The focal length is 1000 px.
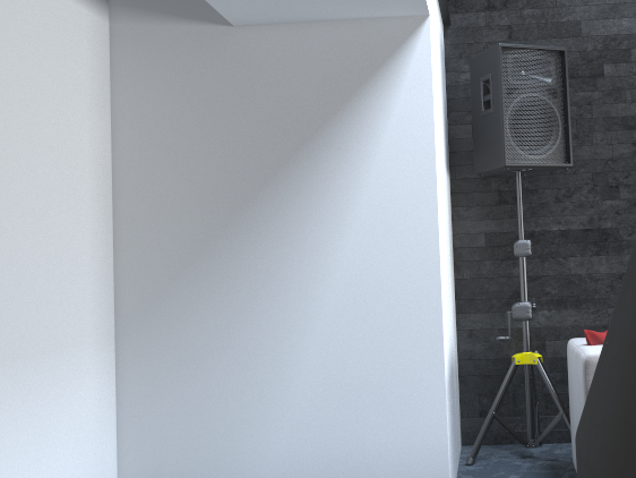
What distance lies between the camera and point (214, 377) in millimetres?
4669

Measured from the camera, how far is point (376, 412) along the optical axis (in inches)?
179

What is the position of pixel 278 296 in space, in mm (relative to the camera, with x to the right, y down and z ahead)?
(-175, 259, 4626)

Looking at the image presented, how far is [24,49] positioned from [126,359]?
1542mm

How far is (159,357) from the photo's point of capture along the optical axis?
4715 millimetres

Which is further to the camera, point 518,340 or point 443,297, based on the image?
point 518,340

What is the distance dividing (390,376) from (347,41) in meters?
1.54

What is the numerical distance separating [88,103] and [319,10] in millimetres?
1104

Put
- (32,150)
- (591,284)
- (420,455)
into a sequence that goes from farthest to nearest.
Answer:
1. (591,284)
2. (420,455)
3. (32,150)

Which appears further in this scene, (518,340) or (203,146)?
(518,340)

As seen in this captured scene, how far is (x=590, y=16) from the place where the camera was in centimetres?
598

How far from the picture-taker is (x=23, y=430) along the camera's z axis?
12.6 ft

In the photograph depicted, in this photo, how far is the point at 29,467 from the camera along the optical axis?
12.7ft

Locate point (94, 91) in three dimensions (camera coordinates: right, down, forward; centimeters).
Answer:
(-100, -67, 459)

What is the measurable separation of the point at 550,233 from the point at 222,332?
7.60 ft

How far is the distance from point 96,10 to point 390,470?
8.11 feet

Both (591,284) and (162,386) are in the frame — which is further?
(591,284)

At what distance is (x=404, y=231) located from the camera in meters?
4.53

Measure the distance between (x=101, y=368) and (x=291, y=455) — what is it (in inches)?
36.7

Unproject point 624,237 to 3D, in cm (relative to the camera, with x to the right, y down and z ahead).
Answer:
(184, -1, 592)

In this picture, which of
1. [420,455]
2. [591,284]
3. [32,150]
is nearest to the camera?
[32,150]

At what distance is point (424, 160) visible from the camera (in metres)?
4.53

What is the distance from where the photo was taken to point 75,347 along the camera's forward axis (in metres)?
4.31
